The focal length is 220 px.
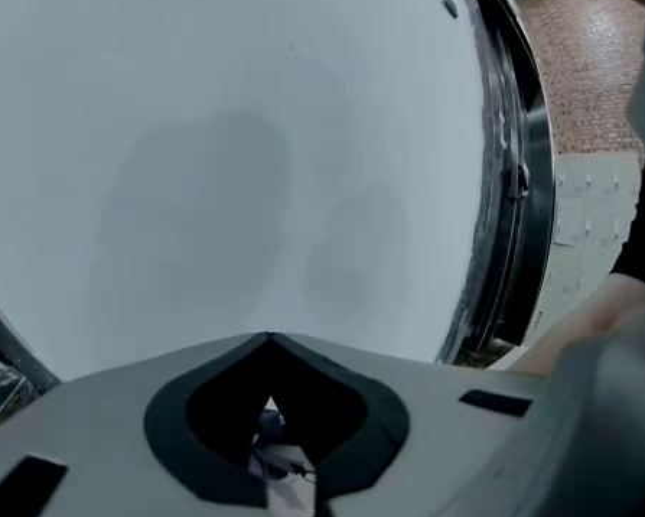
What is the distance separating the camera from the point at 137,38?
0.370 ft

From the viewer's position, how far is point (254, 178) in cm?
24.1

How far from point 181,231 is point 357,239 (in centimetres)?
25.1

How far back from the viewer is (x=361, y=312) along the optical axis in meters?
0.390

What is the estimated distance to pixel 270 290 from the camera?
0.948 feet

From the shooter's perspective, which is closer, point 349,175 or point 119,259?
point 119,259

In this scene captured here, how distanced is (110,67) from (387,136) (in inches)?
16.29

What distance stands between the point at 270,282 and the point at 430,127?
0.431 meters

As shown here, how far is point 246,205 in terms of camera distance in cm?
24.4

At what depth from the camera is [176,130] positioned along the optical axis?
0.583 feet

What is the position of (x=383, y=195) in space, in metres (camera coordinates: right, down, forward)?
(0.103, -0.101, 0.355)

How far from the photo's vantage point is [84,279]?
0.160 meters

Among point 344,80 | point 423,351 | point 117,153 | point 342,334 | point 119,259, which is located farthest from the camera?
point 423,351

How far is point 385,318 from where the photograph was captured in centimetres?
43.1

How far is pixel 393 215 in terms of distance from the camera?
1.235 feet

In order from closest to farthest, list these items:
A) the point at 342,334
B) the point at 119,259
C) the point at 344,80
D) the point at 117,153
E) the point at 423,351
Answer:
1. the point at 117,153
2. the point at 119,259
3. the point at 344,80
4. the point at 342,334
5. the point at 423,351

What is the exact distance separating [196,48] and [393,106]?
1.073 ft

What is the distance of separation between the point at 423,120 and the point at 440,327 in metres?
0.498

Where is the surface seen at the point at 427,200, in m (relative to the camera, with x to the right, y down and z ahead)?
(0.214, -0.109, 0.421)

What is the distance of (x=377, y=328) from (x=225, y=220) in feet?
1.111

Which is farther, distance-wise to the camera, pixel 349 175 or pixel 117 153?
pixel 349 175

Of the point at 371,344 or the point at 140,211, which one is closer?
the point at 140,211

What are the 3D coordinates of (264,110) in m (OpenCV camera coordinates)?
(-0.066, -0.183, 0.224)
